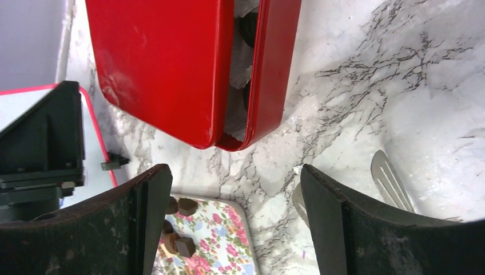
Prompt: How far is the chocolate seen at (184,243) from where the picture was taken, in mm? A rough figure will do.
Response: about 373 millimetres

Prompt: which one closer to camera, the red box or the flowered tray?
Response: the red box

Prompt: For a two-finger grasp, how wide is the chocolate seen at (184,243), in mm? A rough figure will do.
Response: about 28 millimetres

